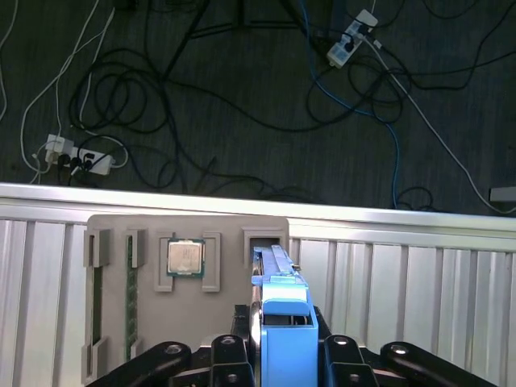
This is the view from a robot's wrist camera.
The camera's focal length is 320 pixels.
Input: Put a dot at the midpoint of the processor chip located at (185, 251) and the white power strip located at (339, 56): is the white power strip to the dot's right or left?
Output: Right
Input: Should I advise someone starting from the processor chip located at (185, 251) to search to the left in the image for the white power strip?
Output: No
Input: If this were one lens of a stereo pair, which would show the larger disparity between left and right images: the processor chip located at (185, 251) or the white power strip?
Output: The processor chip
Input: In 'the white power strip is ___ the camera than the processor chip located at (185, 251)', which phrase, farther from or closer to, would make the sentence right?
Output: Farther from
